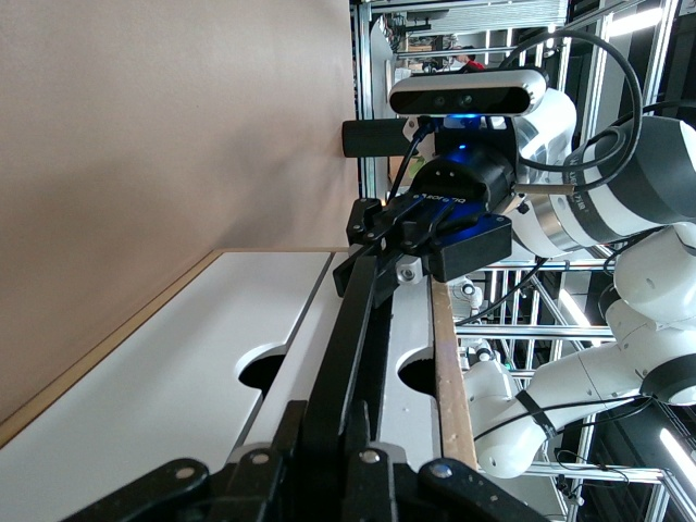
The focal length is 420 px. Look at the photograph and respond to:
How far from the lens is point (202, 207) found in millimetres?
381

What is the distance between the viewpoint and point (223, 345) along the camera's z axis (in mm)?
253

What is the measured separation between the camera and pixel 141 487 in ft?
0.338

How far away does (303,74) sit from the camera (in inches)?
28.78

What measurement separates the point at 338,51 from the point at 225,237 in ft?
2.697

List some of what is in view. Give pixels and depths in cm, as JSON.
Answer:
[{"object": "handle", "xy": [348, 327], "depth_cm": 18.6}]

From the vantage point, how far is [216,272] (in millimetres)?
352

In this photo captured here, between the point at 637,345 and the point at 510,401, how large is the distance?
26.1cm

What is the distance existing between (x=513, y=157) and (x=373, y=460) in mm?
285

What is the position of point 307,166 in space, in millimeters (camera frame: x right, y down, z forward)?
(-79, -178, 759)

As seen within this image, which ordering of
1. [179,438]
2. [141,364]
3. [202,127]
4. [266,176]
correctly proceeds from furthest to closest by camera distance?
[266,176] → [202,127] → [141,364] → [179,438]

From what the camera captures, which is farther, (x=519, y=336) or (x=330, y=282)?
(x=519, y=336)

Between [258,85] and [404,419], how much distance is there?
46.1 centimetres

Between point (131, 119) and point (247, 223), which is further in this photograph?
point (247, 223)

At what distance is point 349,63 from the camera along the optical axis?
125.3 centimetres

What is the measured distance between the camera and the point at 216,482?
0.374 ft

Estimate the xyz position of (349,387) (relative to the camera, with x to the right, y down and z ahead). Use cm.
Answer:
(-0.1, 4.4, 15.1)

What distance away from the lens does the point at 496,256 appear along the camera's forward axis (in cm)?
29.6
